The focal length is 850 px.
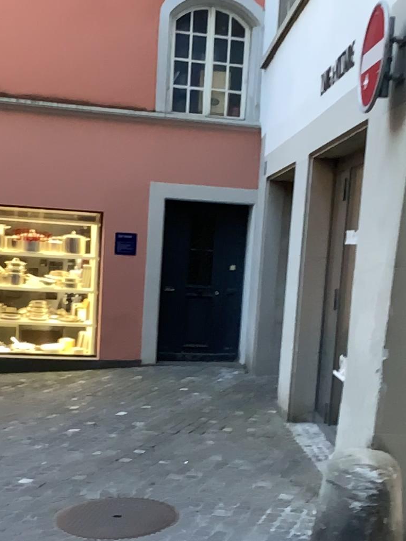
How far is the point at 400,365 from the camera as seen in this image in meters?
4.33

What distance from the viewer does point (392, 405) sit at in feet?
14.2

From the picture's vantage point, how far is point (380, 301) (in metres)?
4.32

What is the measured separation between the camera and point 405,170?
4352 millimetres
